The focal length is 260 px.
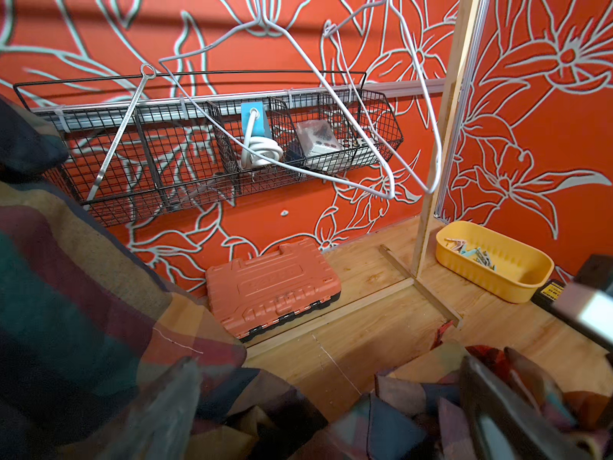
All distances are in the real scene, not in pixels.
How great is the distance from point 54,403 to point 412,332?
0.51m

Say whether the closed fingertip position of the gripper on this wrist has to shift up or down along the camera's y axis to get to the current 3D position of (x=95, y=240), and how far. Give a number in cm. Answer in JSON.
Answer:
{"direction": "up", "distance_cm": 4.0}

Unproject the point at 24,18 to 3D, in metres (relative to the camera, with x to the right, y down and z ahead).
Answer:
(-0.358, -0.254, 0.358)

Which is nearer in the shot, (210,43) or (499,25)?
(210,43)

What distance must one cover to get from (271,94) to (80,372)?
1.502 ft

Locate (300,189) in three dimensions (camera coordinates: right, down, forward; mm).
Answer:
(-12, -97, 660)

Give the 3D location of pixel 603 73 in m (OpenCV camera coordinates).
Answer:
(0.618, -0.304, 0.469)

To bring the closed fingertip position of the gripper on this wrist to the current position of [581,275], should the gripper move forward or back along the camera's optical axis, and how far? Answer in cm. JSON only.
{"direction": "forward", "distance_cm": 6.4}

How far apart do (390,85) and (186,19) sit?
43.0cm

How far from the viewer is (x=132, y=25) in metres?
0.40

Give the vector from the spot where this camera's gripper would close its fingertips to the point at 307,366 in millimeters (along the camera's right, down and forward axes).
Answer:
(-4, 185, 382)

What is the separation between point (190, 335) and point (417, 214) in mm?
836

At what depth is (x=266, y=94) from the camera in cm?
49.0

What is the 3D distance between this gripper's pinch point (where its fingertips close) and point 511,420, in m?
0.06

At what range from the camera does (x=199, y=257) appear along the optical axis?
0.62m

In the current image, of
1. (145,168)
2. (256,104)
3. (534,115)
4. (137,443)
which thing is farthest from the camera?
(534,115)

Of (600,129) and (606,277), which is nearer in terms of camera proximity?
(606,277)

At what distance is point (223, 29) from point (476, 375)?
54.9 cm

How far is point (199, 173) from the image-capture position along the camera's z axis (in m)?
0.53

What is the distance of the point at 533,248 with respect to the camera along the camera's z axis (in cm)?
59.4

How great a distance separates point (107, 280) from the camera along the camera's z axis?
23.1 centimetres

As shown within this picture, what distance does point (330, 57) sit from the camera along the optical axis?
537 millimetres

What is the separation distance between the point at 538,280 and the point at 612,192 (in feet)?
0.78

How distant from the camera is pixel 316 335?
52.7 cm

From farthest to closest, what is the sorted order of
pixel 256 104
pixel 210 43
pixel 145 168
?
pixel 145 168 > pixel 210 43 > pixel 256 104

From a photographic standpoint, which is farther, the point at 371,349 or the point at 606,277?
the point at 371,349

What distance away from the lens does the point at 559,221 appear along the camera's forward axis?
60.9 centimetres
